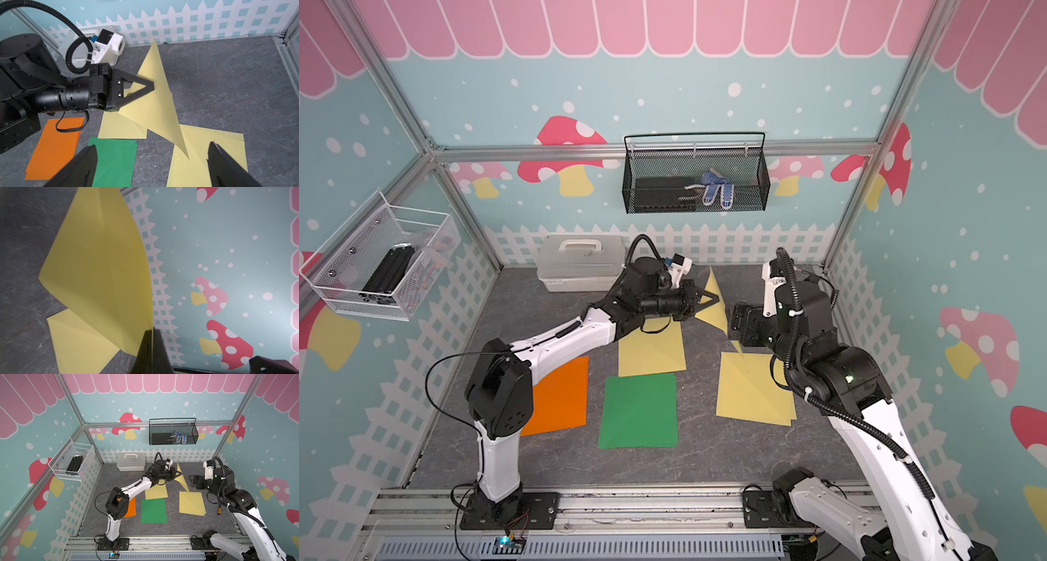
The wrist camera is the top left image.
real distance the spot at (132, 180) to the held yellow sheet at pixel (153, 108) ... 294mm
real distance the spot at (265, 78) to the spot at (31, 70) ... 627mm
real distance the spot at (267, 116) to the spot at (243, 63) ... 193mm
